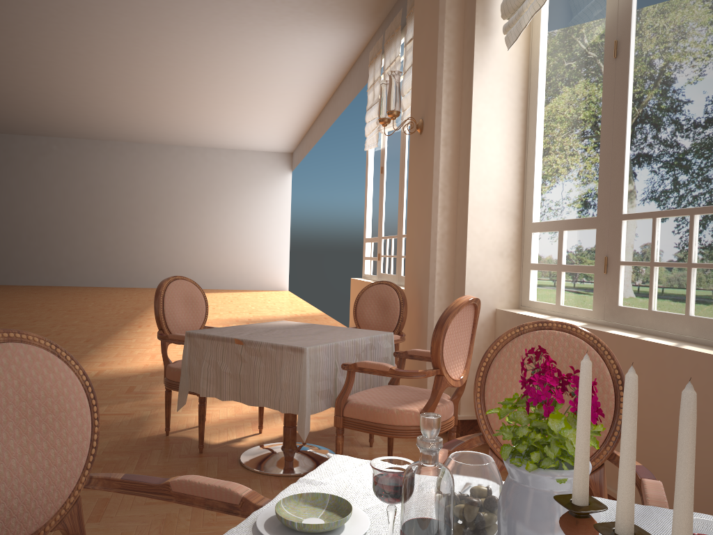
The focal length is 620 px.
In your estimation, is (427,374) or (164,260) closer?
(427,374)

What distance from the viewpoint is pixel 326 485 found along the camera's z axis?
43.2 inches

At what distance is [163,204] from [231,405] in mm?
13913

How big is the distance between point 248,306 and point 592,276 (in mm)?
10052

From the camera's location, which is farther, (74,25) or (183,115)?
(183,115)

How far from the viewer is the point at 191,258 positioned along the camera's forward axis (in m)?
17.4

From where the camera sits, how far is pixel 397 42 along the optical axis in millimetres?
6441

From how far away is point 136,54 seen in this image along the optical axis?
9.29m

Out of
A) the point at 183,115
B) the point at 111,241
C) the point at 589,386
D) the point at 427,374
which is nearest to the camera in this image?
the point at 589,386

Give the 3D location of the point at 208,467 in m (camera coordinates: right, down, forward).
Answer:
(-0.74, 0.97, 3.10)

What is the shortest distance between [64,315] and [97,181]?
27.1ft

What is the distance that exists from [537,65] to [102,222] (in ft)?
51.0

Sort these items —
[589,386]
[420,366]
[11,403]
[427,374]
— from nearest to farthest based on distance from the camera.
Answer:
[589,386]
[11,403]
[427,374]
[420,366]

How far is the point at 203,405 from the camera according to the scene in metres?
3.30

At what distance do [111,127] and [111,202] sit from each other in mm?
2593

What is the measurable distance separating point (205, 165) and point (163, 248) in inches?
103

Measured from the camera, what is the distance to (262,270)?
17.9m

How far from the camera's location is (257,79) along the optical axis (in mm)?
10379

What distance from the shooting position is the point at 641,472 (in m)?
1.44

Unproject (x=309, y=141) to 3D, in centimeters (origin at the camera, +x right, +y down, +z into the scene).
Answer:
(-109, -308, 1426)

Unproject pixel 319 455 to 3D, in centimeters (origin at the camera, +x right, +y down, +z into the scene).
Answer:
(-19, 95, 325)

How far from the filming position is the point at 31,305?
1114cm

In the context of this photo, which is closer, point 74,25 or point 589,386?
point 589,386
